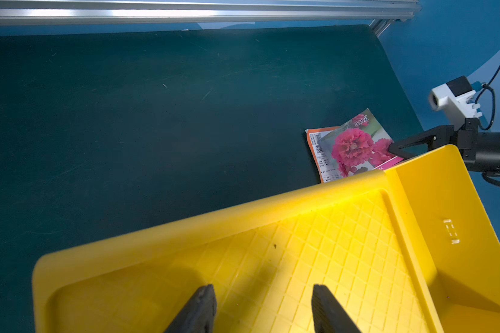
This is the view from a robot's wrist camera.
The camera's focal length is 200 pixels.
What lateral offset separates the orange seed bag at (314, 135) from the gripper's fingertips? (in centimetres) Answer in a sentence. The side offset from the fingertips to the orange seed bag at (314, 135) works out to 10.3 cm to the right.
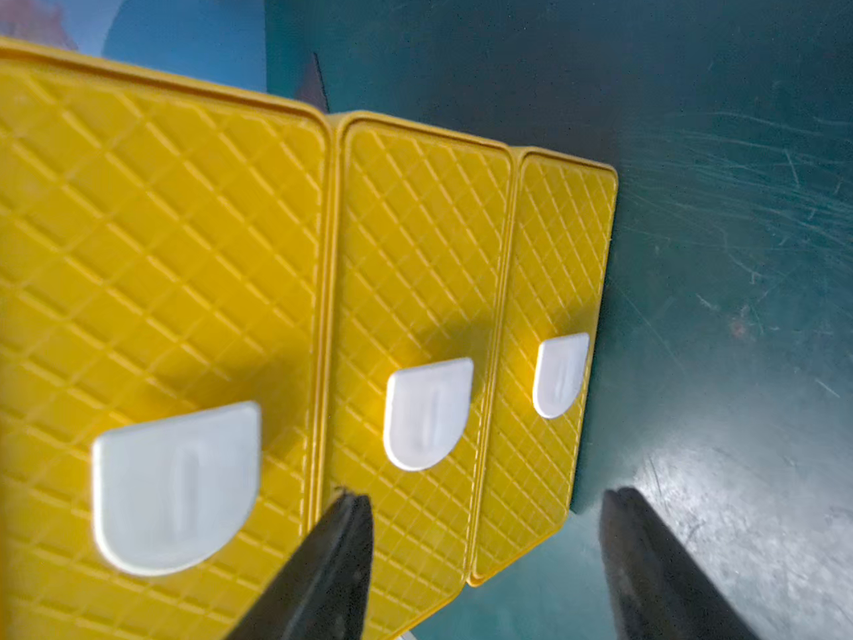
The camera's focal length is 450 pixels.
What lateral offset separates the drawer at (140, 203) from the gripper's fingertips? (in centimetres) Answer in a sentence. The side offset from the fingertips to the drawer at (140, 203) works out to 8.2 cm to the left.
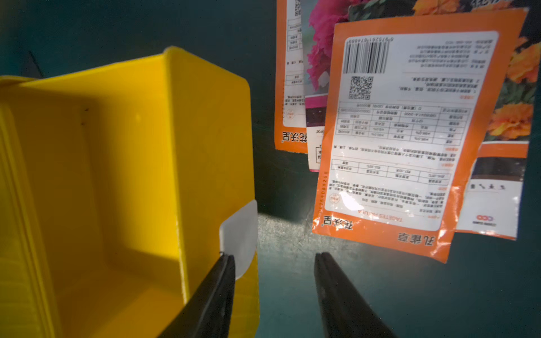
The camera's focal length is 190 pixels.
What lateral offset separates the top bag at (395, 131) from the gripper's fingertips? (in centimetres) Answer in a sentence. The side offset from the fingertips to the top bag at (395, 131) works out to 10.0 cm to the right.
